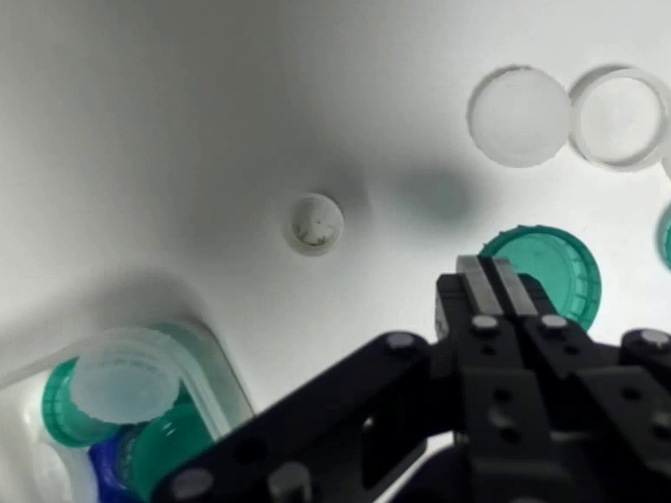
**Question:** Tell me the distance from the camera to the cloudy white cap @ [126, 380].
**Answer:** 9 inches, roughly.

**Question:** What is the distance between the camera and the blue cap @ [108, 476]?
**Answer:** 11 inches from the camera.

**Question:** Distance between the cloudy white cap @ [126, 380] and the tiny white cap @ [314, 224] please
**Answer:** approx 4 inches

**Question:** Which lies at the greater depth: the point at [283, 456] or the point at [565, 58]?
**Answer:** Probably the point at [565, 58].

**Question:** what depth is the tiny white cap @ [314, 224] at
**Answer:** 10 inches, roughly.

